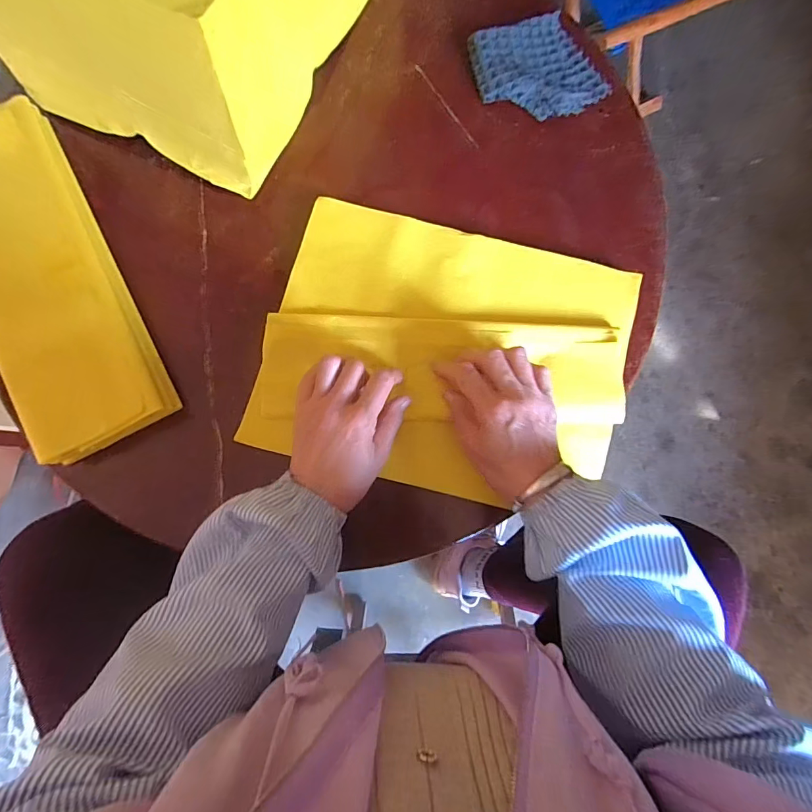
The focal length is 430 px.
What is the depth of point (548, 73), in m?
0.47
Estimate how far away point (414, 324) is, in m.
0.42
